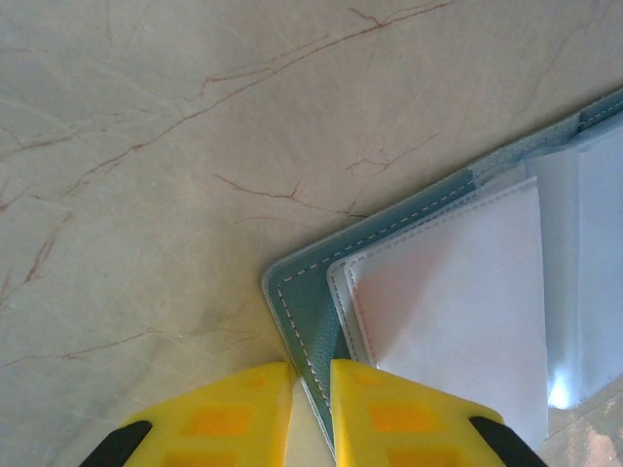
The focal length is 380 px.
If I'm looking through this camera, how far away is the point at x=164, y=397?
8.0 cm.

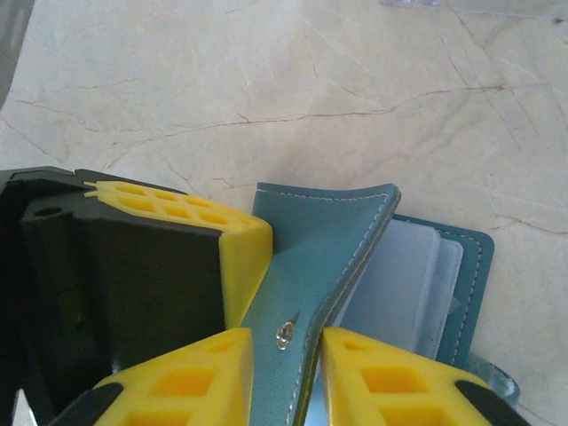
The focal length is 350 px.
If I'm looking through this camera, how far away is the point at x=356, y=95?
13.8 cm.

